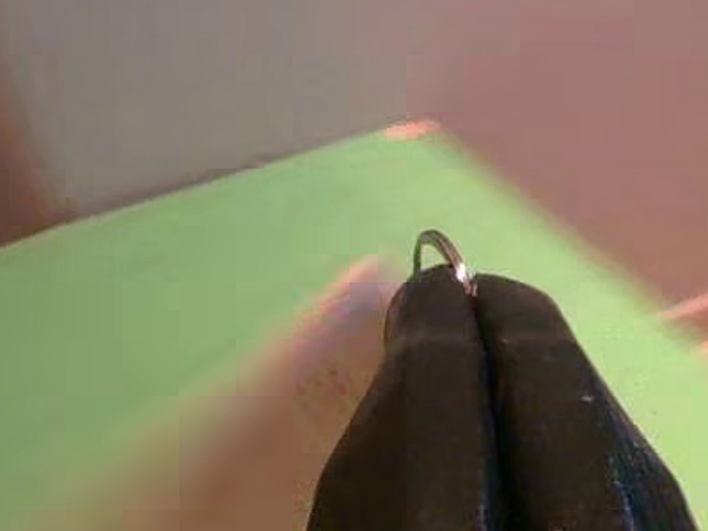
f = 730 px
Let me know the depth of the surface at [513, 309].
8.1 centimeters
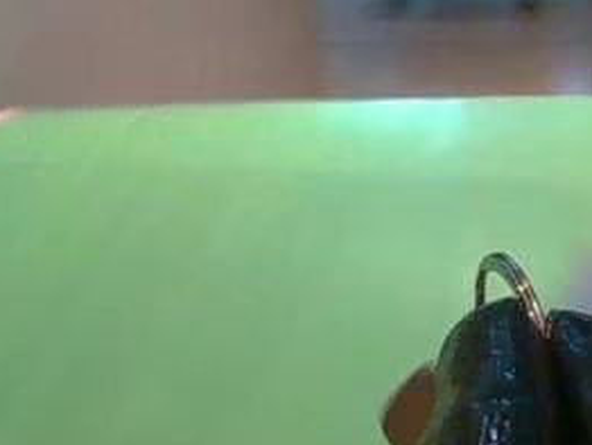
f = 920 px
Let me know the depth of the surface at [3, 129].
87.3 centimeters
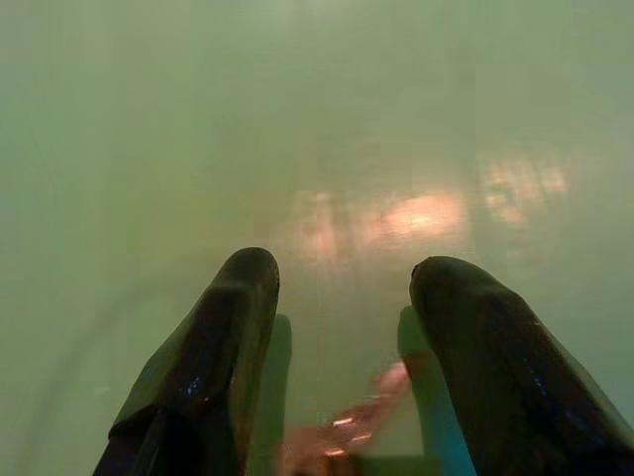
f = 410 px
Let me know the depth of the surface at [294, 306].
12.5 centimeters
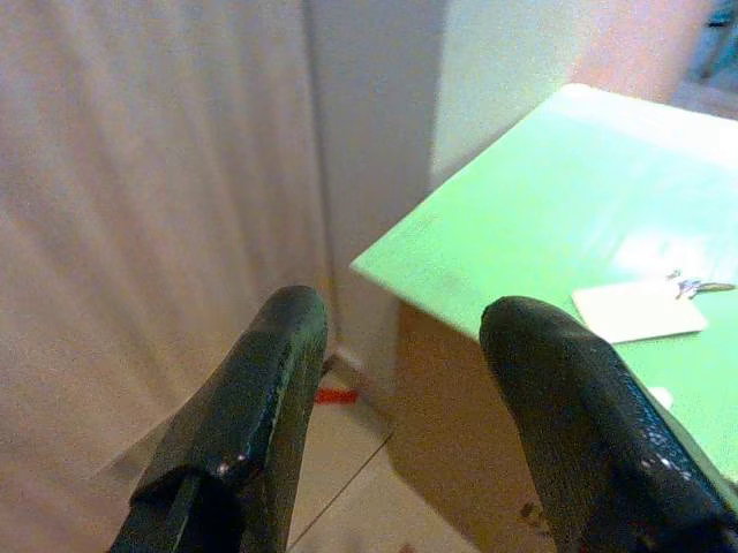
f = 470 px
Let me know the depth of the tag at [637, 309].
35.3 centimeters
